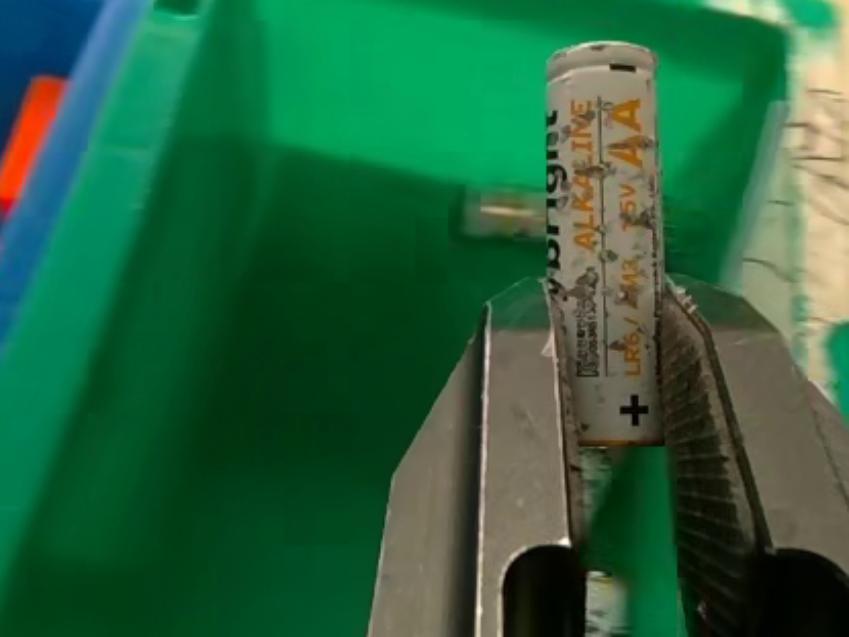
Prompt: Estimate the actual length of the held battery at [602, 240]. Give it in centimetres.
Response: Approximately 4.7 cm

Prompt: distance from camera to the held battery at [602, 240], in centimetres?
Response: Approximately 9.3 cm

